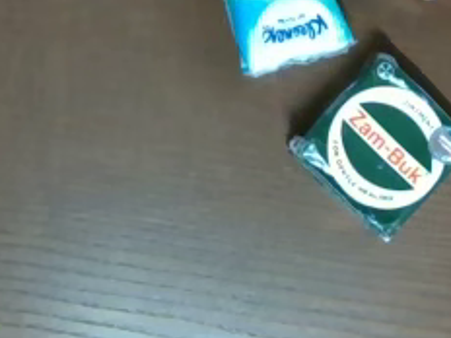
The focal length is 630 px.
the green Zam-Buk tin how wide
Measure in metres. My estimate is 0.062 meters.
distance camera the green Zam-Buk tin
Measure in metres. 0.290 meters.
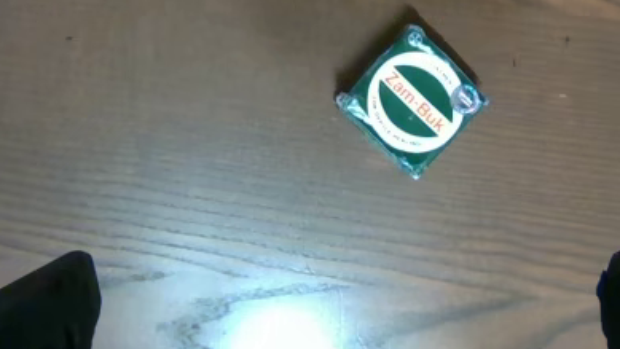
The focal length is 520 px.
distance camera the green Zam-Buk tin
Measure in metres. 0.291 meters.
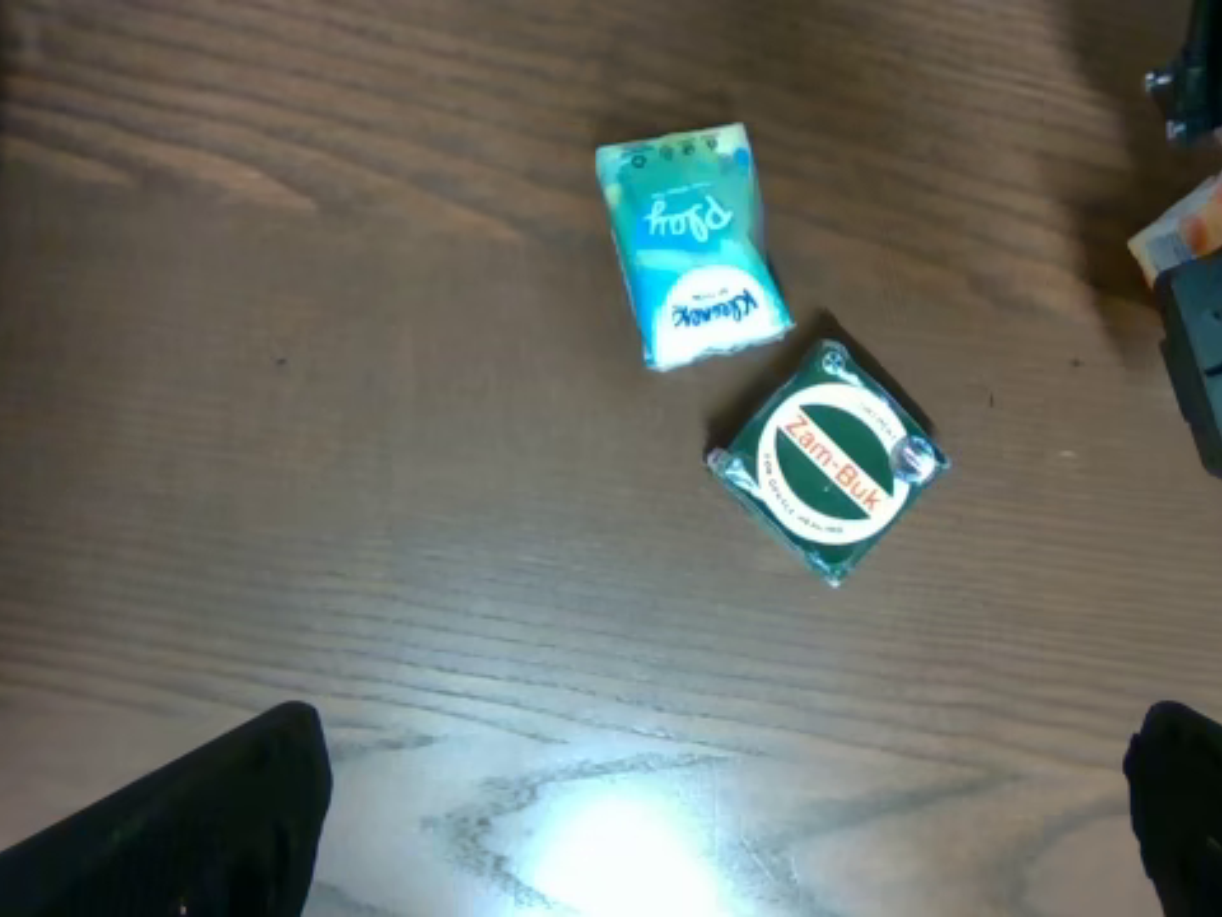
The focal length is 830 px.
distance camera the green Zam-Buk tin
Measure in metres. 0.290 meters.
